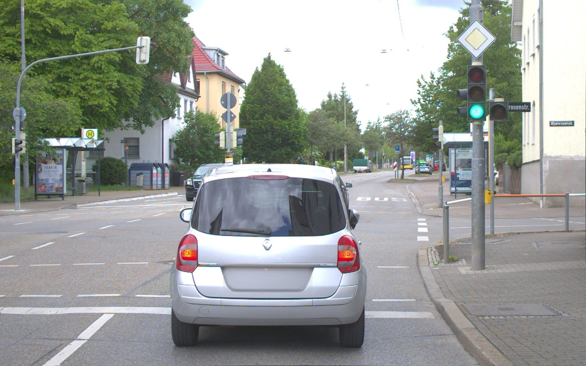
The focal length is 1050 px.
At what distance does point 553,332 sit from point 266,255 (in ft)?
9.51

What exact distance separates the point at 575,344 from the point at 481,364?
1.05 meters

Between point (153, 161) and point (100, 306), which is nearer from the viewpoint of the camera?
point (100, 306)

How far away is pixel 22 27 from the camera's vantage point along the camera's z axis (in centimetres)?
5573

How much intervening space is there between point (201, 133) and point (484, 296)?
62.6 meters

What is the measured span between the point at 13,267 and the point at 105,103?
39.2 m

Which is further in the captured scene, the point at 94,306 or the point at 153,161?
the point at 153,161

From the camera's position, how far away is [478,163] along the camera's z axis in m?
47.8

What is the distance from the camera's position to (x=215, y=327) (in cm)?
821

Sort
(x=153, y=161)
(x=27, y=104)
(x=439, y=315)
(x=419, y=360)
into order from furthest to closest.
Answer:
(x=153, y=161)
(x=27, y=104)
(x=439, y=315)
(x=419, y=360)

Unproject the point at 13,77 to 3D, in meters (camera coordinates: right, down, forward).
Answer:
(-12.09, -4.43, 45.59)

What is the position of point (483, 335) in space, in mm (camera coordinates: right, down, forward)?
(1695, 1362, 9208)

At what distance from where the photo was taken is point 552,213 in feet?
106

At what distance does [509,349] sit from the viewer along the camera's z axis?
845cm

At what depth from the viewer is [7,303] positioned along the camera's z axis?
12.0 metres

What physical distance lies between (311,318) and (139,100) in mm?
53268

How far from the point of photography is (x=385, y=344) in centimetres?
942

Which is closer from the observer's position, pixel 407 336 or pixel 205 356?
pixel 205 356

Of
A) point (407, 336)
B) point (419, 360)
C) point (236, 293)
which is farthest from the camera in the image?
point (407, 336)

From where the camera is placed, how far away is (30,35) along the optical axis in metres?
55.7

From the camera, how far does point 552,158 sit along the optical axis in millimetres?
33731

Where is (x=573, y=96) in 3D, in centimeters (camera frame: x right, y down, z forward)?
(908, -265, 3362)

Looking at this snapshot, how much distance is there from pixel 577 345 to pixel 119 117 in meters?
52.2
